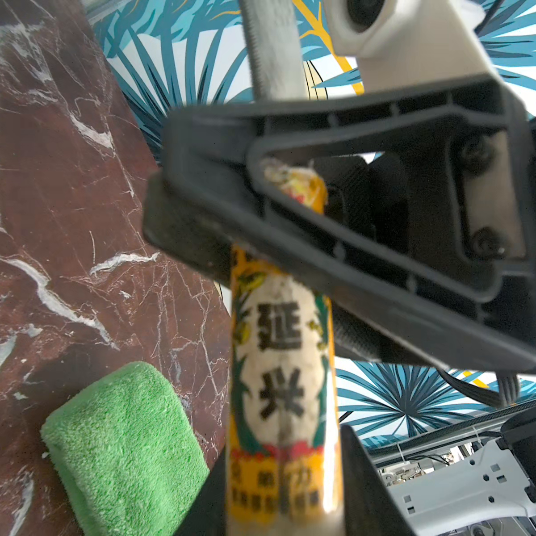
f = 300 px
The horizontal and vertical correction to target the labelled sickle at (282, 371) is 0.1in left and 1.8in up.
The labelled sickle at (282, 371) has a depth from the camera of 2.2in.
